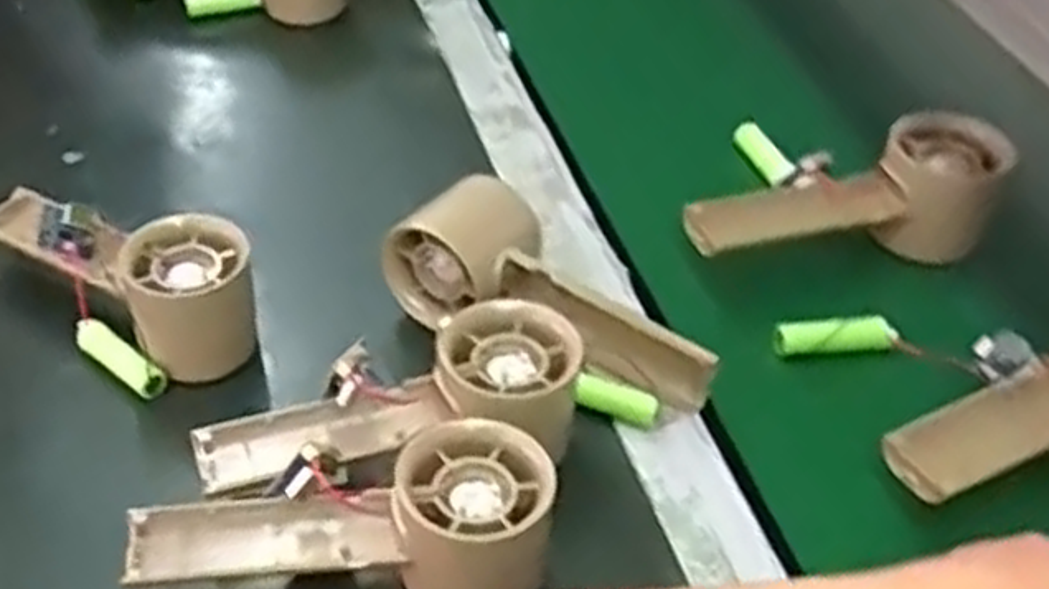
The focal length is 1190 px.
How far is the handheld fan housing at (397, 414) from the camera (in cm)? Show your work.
Opposite edges: (190, 433), (573, 395)
Physical size ≈ 15.7 cm
Size in pixels = √((573 - 190)² + (433 - 395)²) = 385 px
Distance = focal length × physical size / size in pixels = 1190 × 15.7 / 385 = 48.5 cm
